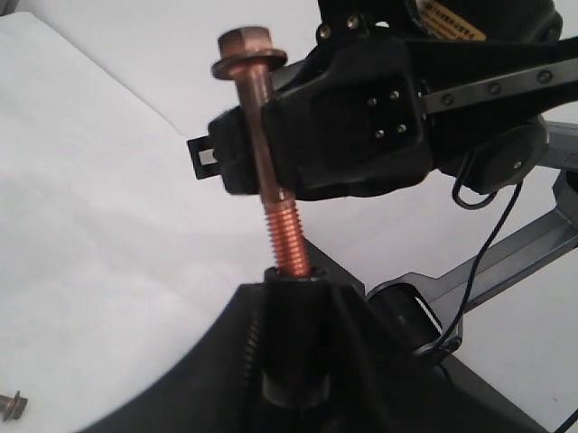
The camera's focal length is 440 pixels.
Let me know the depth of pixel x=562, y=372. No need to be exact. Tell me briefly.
836 mm.
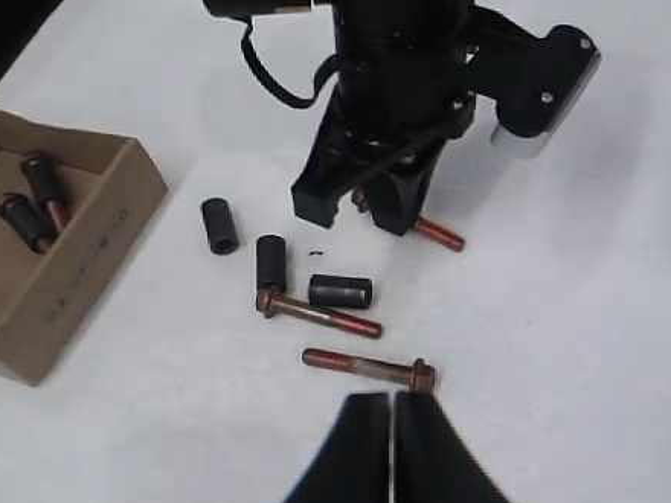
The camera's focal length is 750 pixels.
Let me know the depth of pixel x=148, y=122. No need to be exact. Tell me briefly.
542 mm.
